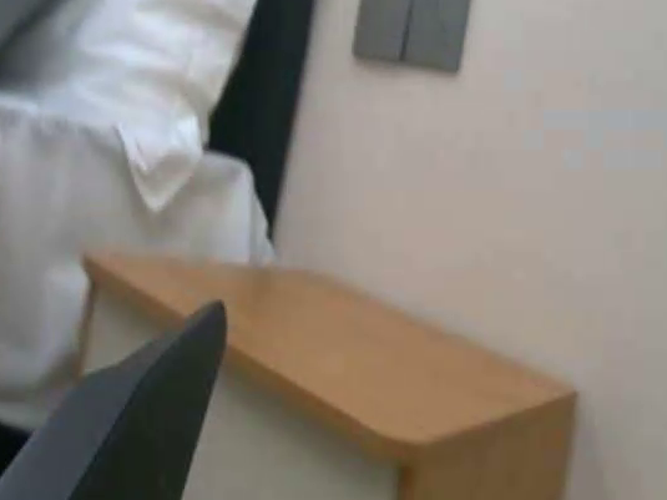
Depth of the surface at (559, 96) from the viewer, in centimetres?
Around 65.8 centimetres.
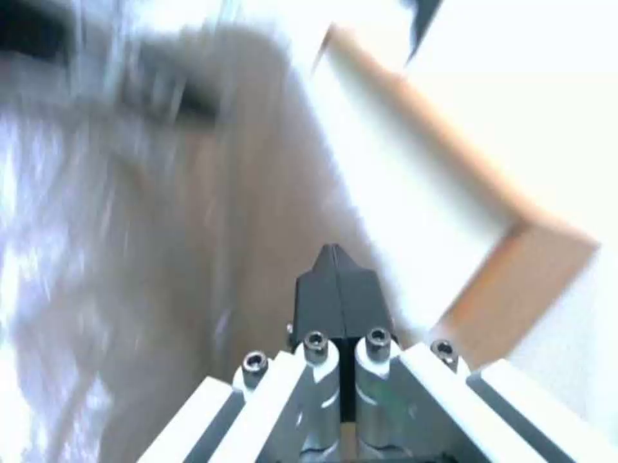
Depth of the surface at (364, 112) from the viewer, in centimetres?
Around 44.2 centimetres.
